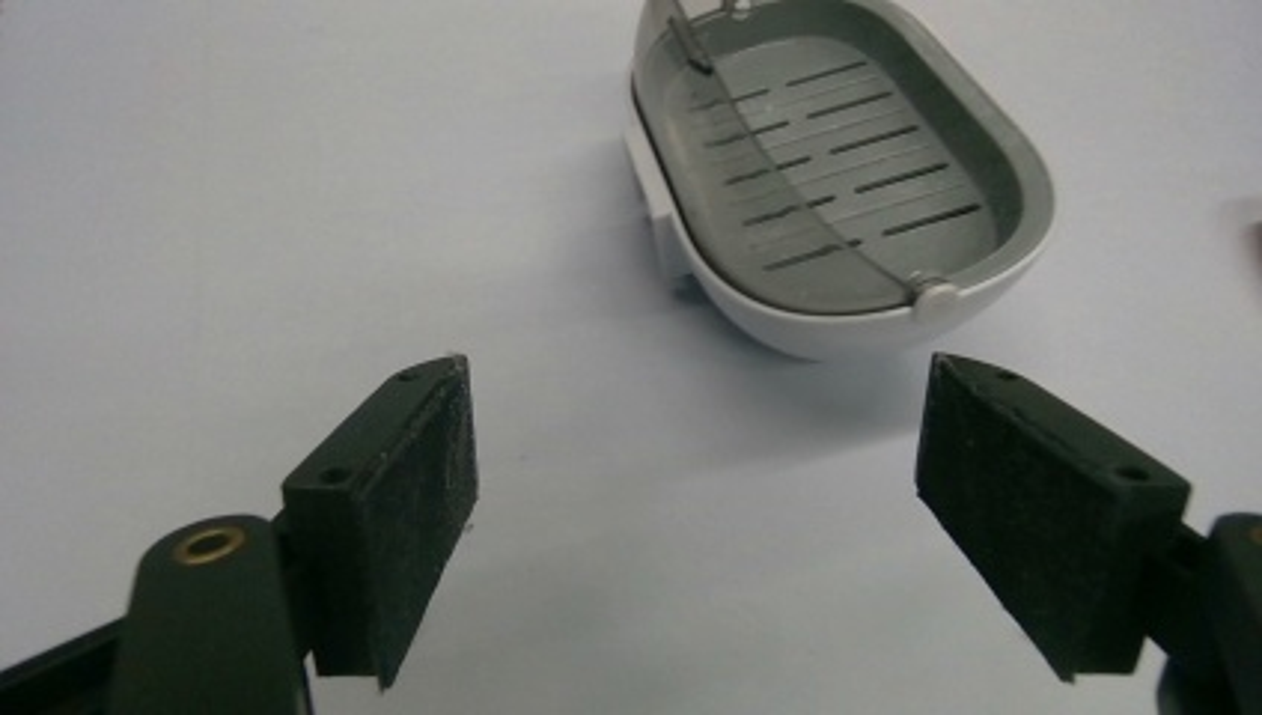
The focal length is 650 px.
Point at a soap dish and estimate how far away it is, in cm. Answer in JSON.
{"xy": [843, 165], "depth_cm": 17.6}
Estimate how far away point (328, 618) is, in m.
0.067
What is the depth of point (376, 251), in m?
0.187
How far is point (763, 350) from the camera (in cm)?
17.9
